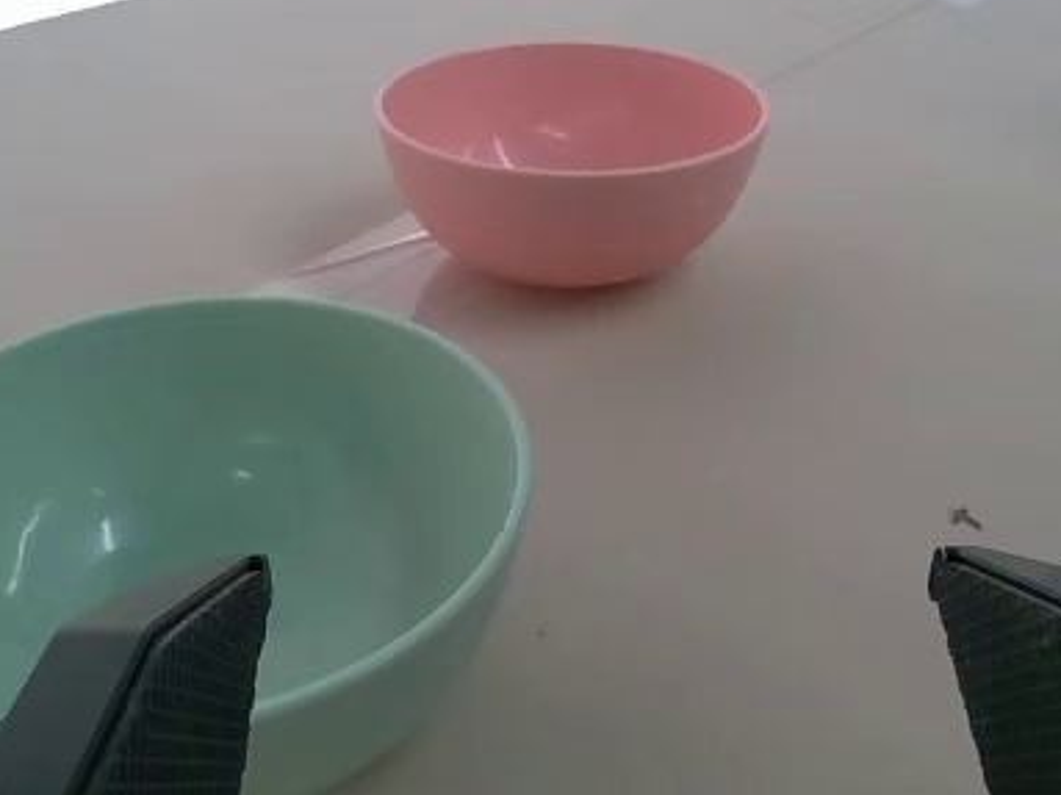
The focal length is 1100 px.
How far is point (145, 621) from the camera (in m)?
0.080
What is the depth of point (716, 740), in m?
0.230
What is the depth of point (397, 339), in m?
0.246
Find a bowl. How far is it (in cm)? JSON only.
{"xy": [644, 139], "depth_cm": 41.6}
